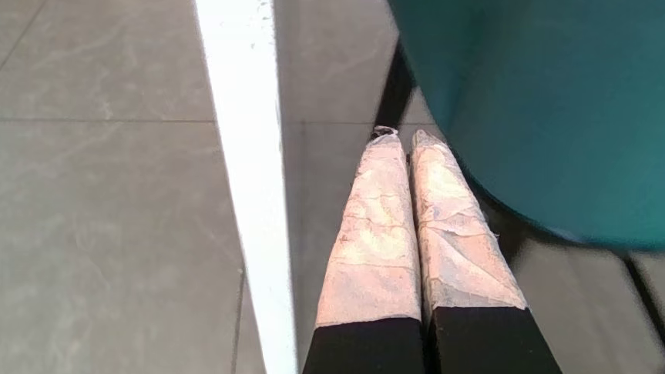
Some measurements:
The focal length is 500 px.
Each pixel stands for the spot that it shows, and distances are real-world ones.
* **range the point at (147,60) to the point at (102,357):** 76.2 cm
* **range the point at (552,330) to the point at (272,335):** 52.1 cm
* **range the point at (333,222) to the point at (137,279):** 35.8 cm
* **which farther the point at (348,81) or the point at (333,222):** The point at (348,81)
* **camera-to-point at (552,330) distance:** 84.4 cm
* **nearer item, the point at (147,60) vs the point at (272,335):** The point at (272,335)
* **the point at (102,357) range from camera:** 78.9 cm
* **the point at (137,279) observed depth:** 87.6 cm
